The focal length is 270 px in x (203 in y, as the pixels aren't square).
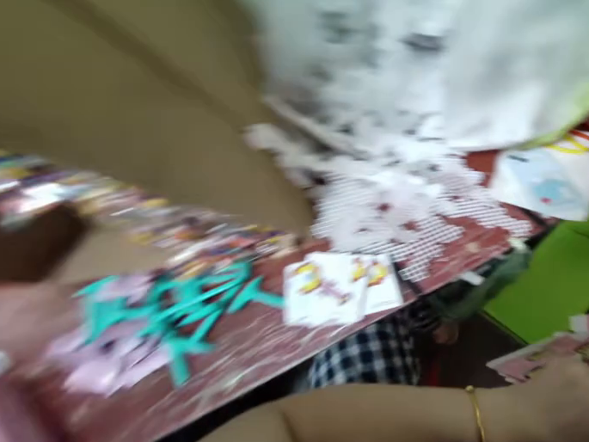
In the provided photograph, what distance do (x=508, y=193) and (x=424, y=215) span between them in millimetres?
136

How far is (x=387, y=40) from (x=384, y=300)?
0.44 metres

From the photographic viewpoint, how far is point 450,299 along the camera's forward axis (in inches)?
21.16

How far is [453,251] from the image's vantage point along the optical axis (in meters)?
0.35

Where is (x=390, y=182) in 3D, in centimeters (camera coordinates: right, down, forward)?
(12.2, -7.2, 39.8)

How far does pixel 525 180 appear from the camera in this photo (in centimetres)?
30.9

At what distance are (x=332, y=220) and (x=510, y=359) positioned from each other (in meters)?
0.33

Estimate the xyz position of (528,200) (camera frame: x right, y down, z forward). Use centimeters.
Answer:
(30.3, -3.0, 29.9)

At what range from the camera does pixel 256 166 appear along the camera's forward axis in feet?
1.43

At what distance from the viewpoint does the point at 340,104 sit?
456mm

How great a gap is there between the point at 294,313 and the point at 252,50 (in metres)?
0.48

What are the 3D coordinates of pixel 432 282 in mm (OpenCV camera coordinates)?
(165, 115, 351)

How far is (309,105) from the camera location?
1.545ft

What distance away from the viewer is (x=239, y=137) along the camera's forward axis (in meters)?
0.42

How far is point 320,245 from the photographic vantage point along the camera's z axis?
454 millimetres

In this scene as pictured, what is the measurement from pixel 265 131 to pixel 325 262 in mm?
249

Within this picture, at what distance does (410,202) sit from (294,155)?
0.19m

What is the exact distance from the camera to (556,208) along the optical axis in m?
0.27
